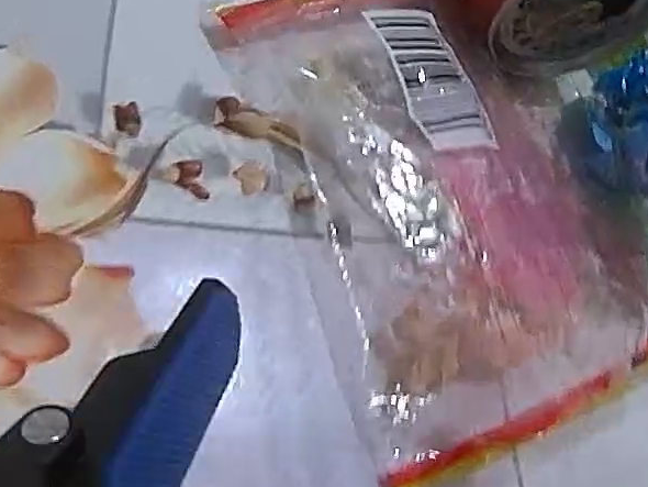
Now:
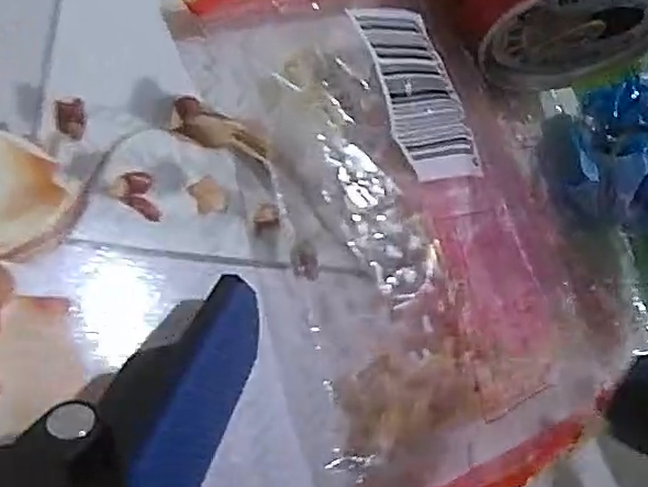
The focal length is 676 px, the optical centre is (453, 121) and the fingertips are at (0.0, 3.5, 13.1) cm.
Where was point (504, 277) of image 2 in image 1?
[524, 236]
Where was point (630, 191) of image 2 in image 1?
[643, 157]
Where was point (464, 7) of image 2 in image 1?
[471, 4]
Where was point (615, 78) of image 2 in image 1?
[623, 58]
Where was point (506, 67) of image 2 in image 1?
[518, 55]
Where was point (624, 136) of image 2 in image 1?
[633, 108]
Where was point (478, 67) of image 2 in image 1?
[492, 58]
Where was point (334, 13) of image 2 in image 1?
[353, 18]
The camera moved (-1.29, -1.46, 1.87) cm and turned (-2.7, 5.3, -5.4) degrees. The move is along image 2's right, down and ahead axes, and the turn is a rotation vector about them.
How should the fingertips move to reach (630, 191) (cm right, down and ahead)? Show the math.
Match in image 1: (643, 157)
Lens distortion: small
Without the rotation = (643, 157) rotated by (2.7, -5.3, 5.4) degrees = (574, 139)
Disparity in x = 574 − 630 = -56 px
Pixels from centre = 574 − 453 = 121 px
Depth = (focal length × move right − pixels from centre × move ahead) ÷ disparity = (676 × (-1.29) − 121 × 1.87) ÷ (-56) = (-872.04 − 226.27) ÷ (-56) = -1098.31 ÷ (-56) = 19.6 cm
Right of the camera ≈ 5.3 cm
Down from the camera ≈ 2.1 cm
From the fingertips = (right, down, depth) − fingertips = (5.3, 2.1, 19.6) − (0.0, 3.5, 13.1) = (5.3, -1.4, 6.5) cm
Would closing now pinch that exact spot? no
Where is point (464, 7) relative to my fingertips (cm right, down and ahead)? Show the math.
Match in image 1: (471, 4)
Lens distortion: small
Without the rotation = (471, 4) rotated by (2.7, -5.3, 5.4) degrees = (421, -30)
Disparity in x = 421 − 464 = -43 px
Pixels from centre = 421 − 453 = -32 px
Depth = (focal length × move right − pixels from centre × move ahead) ÷ disparity = (676 × (-1.29) − (-32) × 1.87) ÷ (-43) = (-872.04 − (-59.84)) ÷ (-43) = -812.2 ÷ (-43) = 18.9 cm
Right of the camera = (x − centre x) × depth ÷ focal length = (464 − 453) × 18.9 ÷ 676 = 0.3 cm
Down from the camera = (y − centre y) × depth ÷ focal length = (7 − 121) × 18.9 ÷ 676 = -3.2 cm
From the fingertips = (right, down, depth) − fingertips = (0.3, -3.2, 18.9) − (0.0, 3.5, 13.1) = (0.3, -6.7, 5.8) cm
Would closing now pinch that exact spot? no
